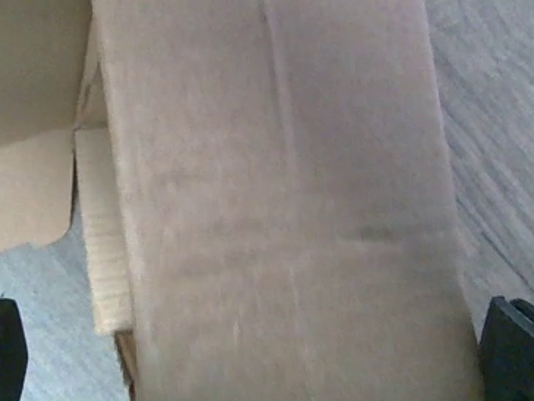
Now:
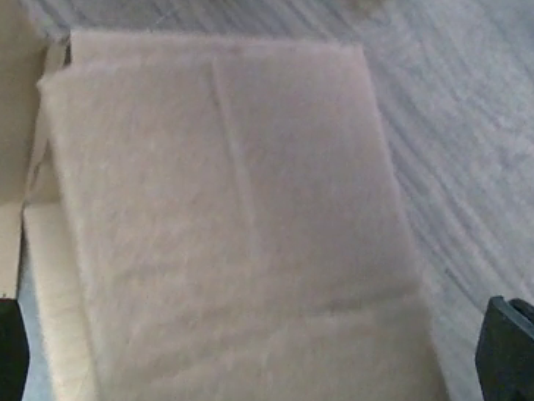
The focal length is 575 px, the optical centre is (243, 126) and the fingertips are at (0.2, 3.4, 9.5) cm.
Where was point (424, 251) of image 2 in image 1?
[460, 214]
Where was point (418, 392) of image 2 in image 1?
[443, 326]
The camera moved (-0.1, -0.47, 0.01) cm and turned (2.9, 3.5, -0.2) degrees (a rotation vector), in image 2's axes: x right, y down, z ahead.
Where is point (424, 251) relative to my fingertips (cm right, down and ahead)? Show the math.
In image 1: (460, 214)
Lens distortion: small
With the camera's turn undone = (460, 214) rotated by (-2.9, -3.5, 0.2) degrees = (422, 243)
Parallax in y = 243 - 251 = -8 px, too small to triangulate
Depth by eye: about 30.2 cm
Right of the camera = (x - centre x) * depth / focal length = (424 - 243) * 30.2 / 575 = 9.5 cm
Down from the camera = (y - centre y) * depth / focal length = (251 - 126) * 30.2 / 575 = 6.6 cm
Offset = (right, down, depth) - fingertips = (9.5, 6.6, 30.2) - (0.2, 3.4, 9.5) = (9.3, 3.2, 20.7) cm
Between the fingers? no
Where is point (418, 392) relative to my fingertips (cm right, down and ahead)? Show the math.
In image 1: (443, 326)
Lens distortion: small
With the camera's turn undone = (443, 326) rotated by (-2.9, -3.5, 0.2) degrees = (407, 356)
Parallax in y = 356 - 392 = -36 px
Pixels from centre = 356 - 126 = 230 px
Depth = (focal length * move down - pixels from centre * move ahead) / parallax = (575 * (-0.47) - 230 * 0.01) / (-36) = (-270.25 - 2.3) / (-36) = -272.55 / (-36) = 7.6 cm
Right of the camera = (x - centre x) * depth / focal length = (418 - 243) * 7.6 / 575 = 2.3 cm
Down from the camera = (y - centre y) * depth / focal length = (392 - 126) * 7.6 / 575 = 3.5 cm
Offset = (right, down, depth) - fingertips = (2.3, 3.5, 7.6) - (0.2, 3.4, 9.5) = (2.1, 0.1, -1.9) cm
Between the fingers? maybe
